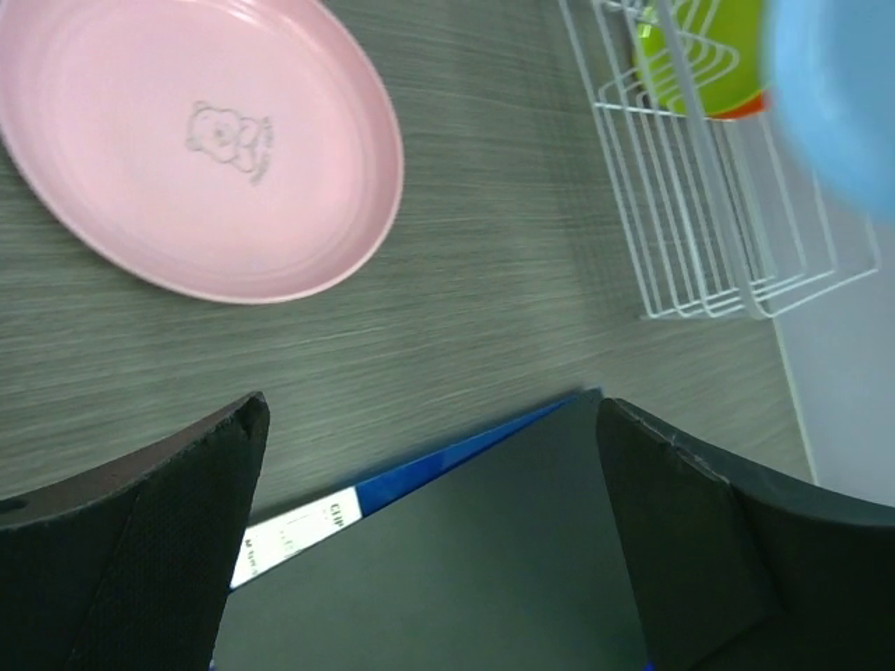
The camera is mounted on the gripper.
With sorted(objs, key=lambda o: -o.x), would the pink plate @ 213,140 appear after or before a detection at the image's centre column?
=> after
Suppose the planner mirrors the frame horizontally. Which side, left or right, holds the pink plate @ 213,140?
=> right
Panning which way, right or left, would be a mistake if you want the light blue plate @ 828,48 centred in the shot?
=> left
